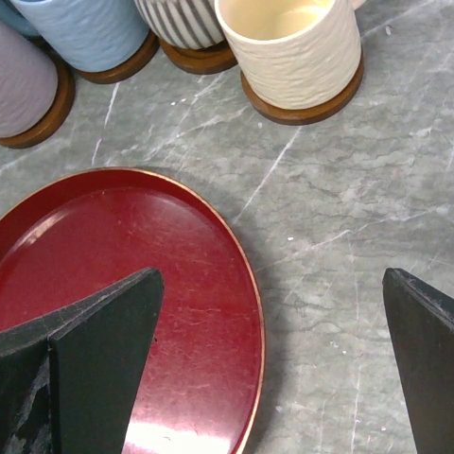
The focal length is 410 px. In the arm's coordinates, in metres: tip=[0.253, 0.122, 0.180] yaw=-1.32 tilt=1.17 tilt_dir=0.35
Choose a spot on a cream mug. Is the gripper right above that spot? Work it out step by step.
Cream mug: pixel (292, 37)
Where the gripper would land: (336, 313)
Offset right in the image ~ -0.009 m
Offset up in the image ~ 0.170 m
Image right, in the arm's axes = (cos(yaw), sin(yaw)) = (cos(-1.32), sin(-1.32)) = (0.248, -0.969)
Image up, in the arm's axes = (-sin(yaw), cos(yaw)) = (0.969, 0.248)
Move = offset right * image right + offset up * image up = -0.009 * (0.248, -0.969) + 0.170 * (0.969, 0.248) = (0.162, 0.051) m
Goal = tip + move = (0.253, 0.122) + (0.162, 0.051) = (0.415, 0.173) m
Distance to move = sqrt(0.162**2 + 0.051**2) = 0.170 m
Lined up (within 0.02 m)? 0.170 >= 0.02, so no
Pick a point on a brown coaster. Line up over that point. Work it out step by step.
Brown coaster: pixel (116, 75)
Where the gripper would land: (336, 313)
Offset right in the image ~ -0.208 m
Offset up in the image ~ 0.235 m
Image right, in the arm's axes = (cos(yaw), sin(yaw)) = (cos(-1.32), sin(-1.32)) = (0.248, -0.969)
Image up, in the arm's axes = (-sin(yaw), cos(yaw)) = (0.969, 0.248)
Move = offset right * image right + offset up * image up = -0.208 * (0.248, -0.969) + 0.235 * (0.969, 0.248) = (0.176, 0.260) m
Goal = tip + move = (0.253, 0.122) + (0.176, 0.260) = (0.429, 0.382) m
Distance to move = sqrt(0.176**2 + 0.260**2) = 0.314 m
Lined up to begin with (within 0.02 m)? 0.314 >= 0.02, so no
